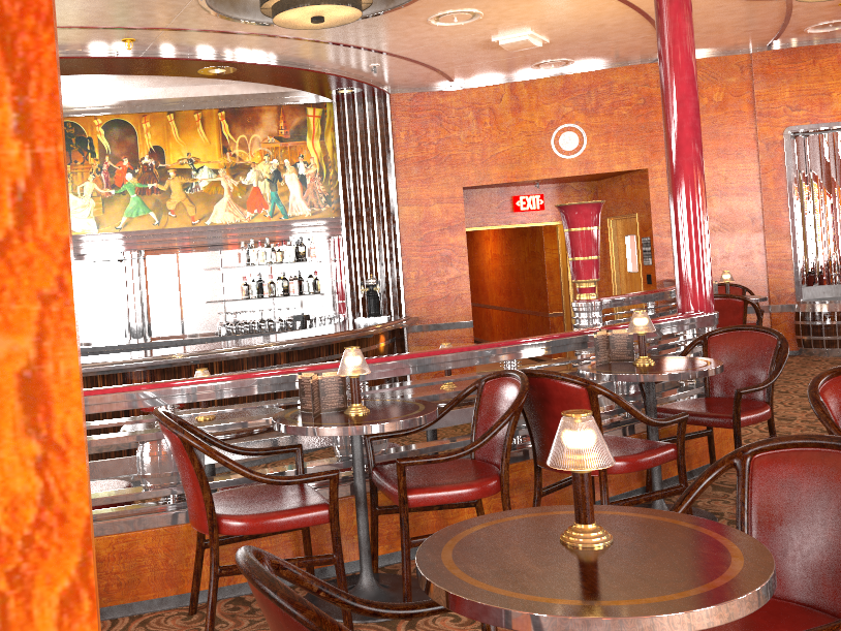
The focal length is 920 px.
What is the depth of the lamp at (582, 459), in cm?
178.7
